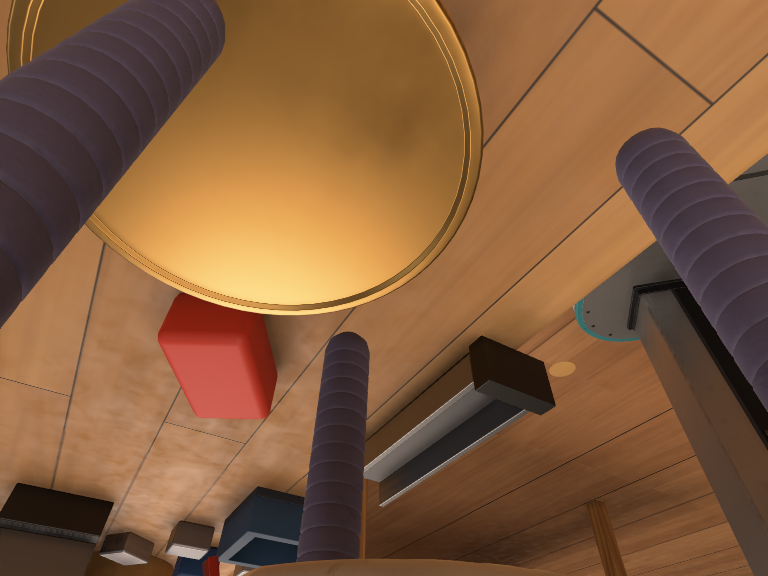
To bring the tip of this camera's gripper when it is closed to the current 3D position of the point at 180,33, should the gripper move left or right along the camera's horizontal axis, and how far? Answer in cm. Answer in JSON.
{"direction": "left", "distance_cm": 4.0}

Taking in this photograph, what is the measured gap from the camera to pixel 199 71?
0.09 m

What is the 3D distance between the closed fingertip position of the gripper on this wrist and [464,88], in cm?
5.3

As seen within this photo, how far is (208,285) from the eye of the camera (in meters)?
0.23

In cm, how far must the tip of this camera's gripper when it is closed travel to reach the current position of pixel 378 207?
6.0

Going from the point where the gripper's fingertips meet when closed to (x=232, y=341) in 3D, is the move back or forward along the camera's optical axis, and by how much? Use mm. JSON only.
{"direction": "forward", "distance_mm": 186}

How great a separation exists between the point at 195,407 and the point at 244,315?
0.342 feet

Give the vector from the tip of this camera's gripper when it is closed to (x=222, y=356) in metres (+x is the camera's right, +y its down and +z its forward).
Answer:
(-0.119, 0.076, 0.196)

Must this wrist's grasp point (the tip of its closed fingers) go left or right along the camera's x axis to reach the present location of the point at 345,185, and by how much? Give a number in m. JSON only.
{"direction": "left", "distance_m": 0.020}

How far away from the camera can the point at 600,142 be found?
27.0 cm

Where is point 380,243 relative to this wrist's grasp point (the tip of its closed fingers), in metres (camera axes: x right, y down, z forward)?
(-0.006, 0.007, 0.073)

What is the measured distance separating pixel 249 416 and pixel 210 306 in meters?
0.11

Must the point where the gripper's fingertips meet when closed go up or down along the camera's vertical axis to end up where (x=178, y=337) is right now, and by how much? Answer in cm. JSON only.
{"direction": "down", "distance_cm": 6.1}

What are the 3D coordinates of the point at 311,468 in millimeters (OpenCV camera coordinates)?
(-22, 54, 140)

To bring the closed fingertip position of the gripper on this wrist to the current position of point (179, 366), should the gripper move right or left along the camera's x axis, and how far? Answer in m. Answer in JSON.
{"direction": "left", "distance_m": 0.154}

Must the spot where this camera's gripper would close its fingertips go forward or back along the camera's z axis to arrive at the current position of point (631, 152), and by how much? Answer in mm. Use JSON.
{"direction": "back", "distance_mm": 23}

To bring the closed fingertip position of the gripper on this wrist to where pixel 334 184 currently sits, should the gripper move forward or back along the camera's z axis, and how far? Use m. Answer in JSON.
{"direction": "forward", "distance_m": 0.052}

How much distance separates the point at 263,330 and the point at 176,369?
0.07 meters

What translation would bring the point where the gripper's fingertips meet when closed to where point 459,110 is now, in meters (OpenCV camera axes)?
(0.023, -0.037, 0.030)

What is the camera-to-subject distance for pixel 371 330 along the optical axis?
1.274 feet
